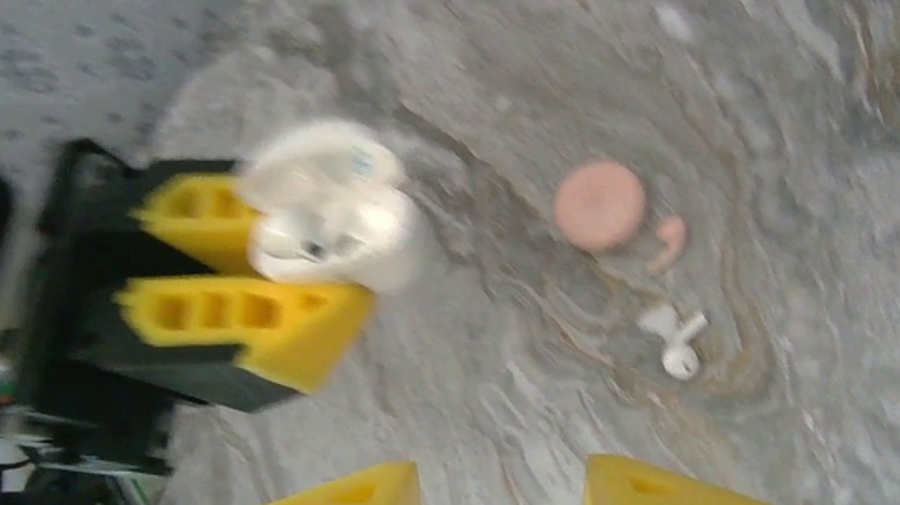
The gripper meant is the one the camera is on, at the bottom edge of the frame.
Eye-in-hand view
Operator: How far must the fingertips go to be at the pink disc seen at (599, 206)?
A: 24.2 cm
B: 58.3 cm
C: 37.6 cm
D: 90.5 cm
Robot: A
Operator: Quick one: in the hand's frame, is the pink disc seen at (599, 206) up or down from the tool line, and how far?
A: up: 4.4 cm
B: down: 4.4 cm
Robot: B
